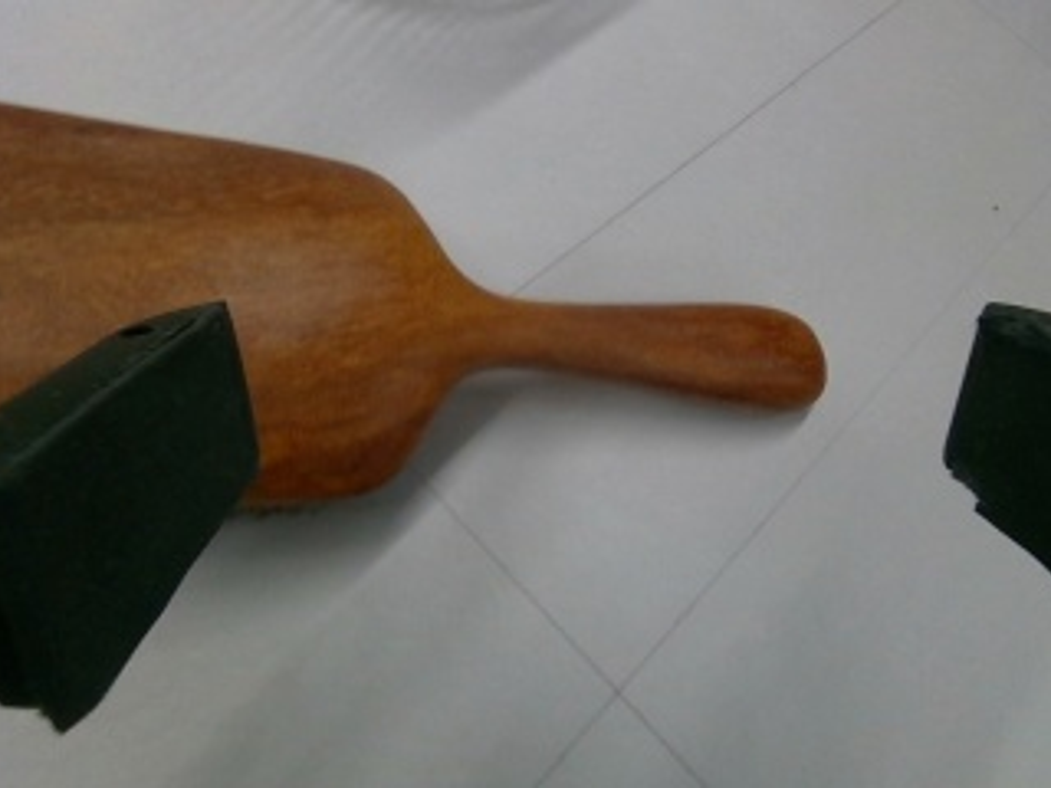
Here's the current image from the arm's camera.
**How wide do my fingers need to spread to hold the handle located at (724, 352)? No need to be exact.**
About 2 cm.

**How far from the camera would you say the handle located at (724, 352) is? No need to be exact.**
About 18 cm from the camera.

